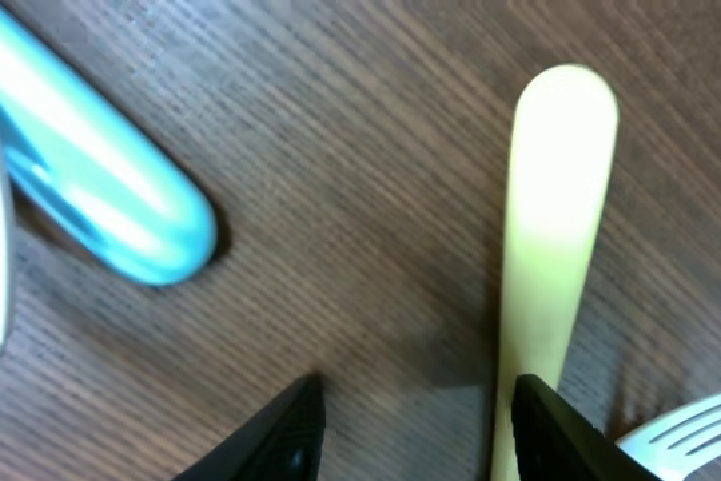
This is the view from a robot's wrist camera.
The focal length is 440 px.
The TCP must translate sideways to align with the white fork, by 2.6 inches right.
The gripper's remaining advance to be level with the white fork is 0.4 inches.
